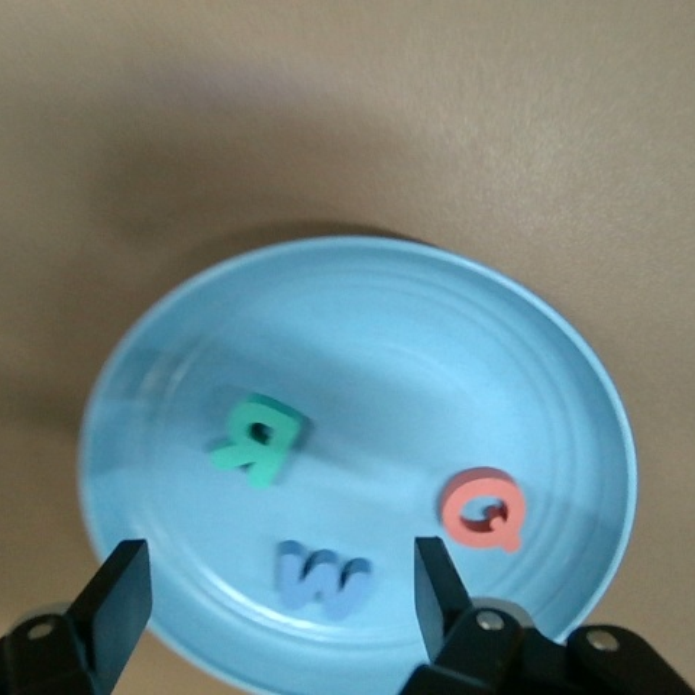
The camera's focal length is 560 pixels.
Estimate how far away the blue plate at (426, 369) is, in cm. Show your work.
True size ≈ 19.2 cm
Opposite edges: (95, 546), (609, 379)
Size in pixels = √((609 − 95)² + (546 − 379)²) = 540 px
Distance from the camera = focal length × true size ÷ size in pixels = 560 × 19.2 ÷ 540 = 19.9 cm
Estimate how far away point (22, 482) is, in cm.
23.5
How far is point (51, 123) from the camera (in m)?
0.19
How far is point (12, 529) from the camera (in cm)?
24.3
